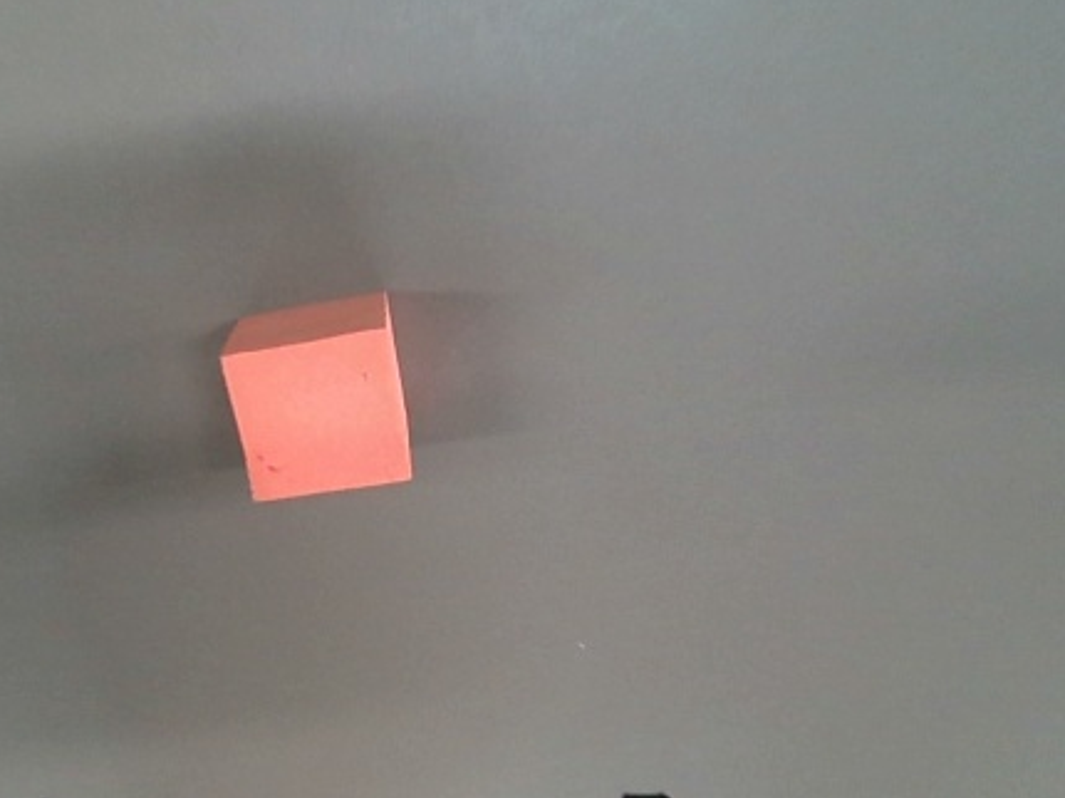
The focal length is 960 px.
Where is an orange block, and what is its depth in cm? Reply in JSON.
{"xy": [310, 372], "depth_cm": 35.1}
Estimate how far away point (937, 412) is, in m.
0.421
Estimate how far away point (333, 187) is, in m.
0.381
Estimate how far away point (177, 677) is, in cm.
47.2
